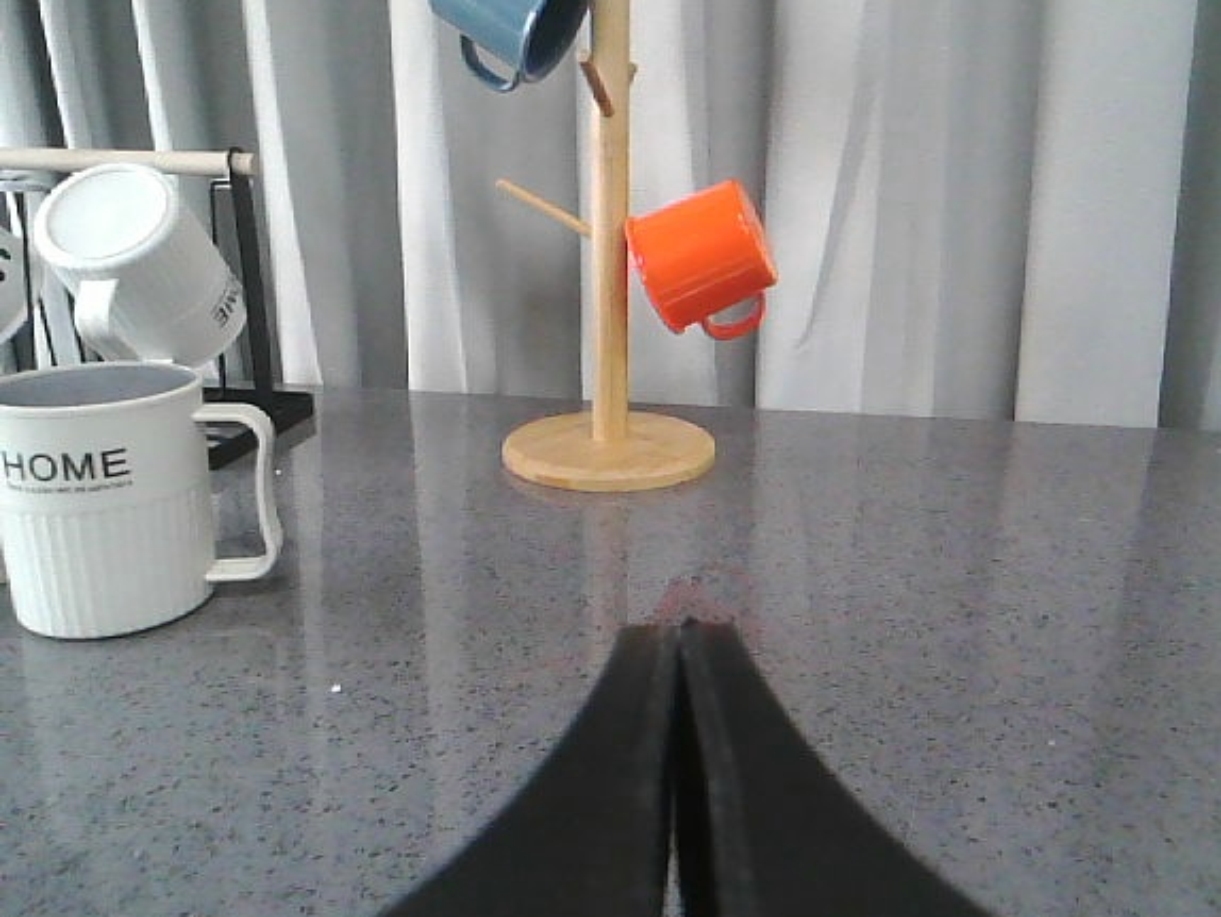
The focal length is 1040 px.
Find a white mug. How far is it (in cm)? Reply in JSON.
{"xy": [107, 494], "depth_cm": 40.6}
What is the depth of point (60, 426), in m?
0.39
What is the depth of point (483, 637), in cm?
43.1
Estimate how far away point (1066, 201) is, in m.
0.69
